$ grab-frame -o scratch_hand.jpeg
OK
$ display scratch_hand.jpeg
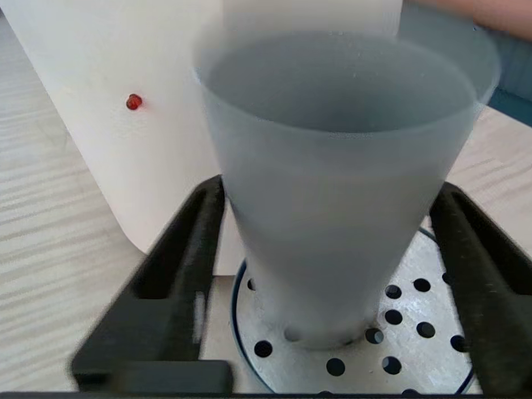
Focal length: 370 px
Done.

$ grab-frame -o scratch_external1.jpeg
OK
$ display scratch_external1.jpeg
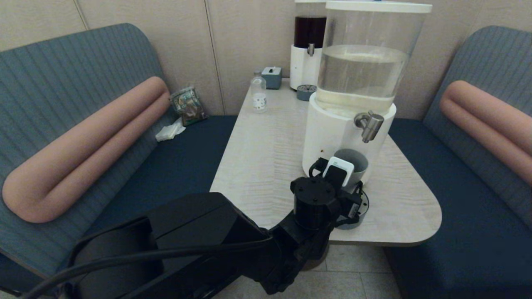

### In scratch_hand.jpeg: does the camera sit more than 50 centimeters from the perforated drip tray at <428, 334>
no

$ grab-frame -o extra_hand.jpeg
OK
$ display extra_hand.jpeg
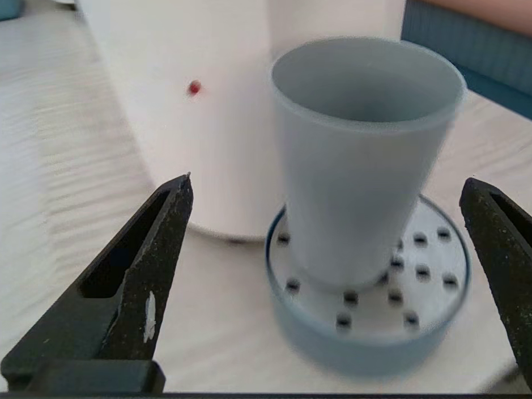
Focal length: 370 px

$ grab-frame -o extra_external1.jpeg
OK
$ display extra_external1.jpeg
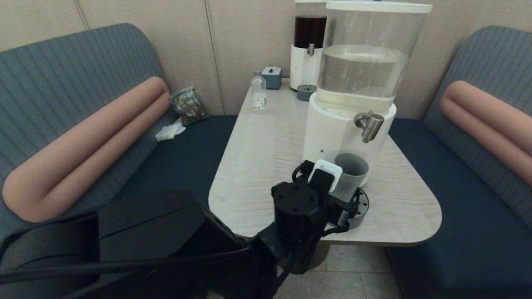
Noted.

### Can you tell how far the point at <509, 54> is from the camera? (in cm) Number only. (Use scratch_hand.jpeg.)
98.2

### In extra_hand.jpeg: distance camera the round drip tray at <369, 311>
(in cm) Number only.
21.2

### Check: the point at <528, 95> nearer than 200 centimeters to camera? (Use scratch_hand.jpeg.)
yes

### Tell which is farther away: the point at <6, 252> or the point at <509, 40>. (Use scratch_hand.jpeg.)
point at <509, 40>

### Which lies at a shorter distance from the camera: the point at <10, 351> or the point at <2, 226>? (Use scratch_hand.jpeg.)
point at <10, 351>

